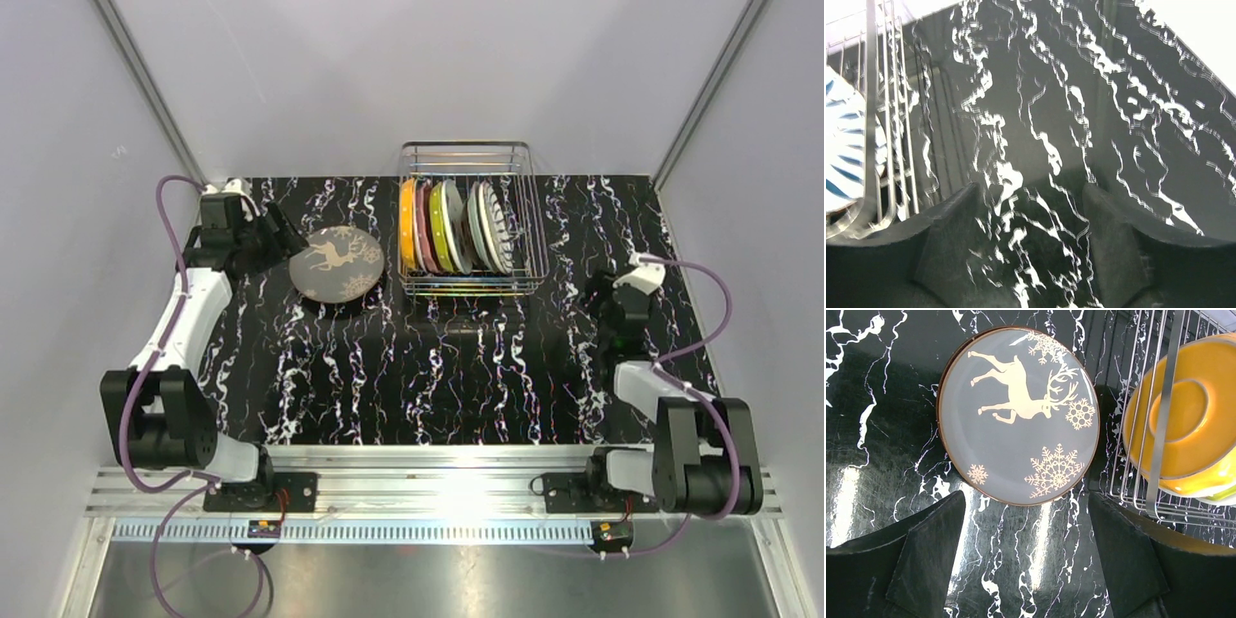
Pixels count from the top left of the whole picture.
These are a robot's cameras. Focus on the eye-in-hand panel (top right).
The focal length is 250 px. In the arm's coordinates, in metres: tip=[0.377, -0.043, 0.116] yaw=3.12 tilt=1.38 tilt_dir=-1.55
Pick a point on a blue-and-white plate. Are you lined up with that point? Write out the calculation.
Blue-and-white plate: at (845, 147)
Spot straight below the gripper: (1052, 229)
Error right in the picture ≈ -0.216 m
Error up in the picture ≈ 0.084 m
Picture right, in the arm's axes = (cos(yaw), sin(yaw)) = (cos(3.12), sin(3.12)) = (-1.000, 0.022)
Picture up, in the arm's axes = (-sin(yaw), cos(yaw)) = (-0.022, -1.000)
Move = error right × picture right + error up × picture up = -0.216 × (-1.000, 0.022) + 0.084 × (-0.022, -1.000) = (0.214, -0.089) m
New position = tip + move = (0.377, -0.043) + (0.214, -0.089) = (0.591, -0.132) m
Distance to move = √(0.214² + (-0.089)²) = 0.232 m
Lined up (within 0.02 m)? 0.232 ≥ 0.02, so no
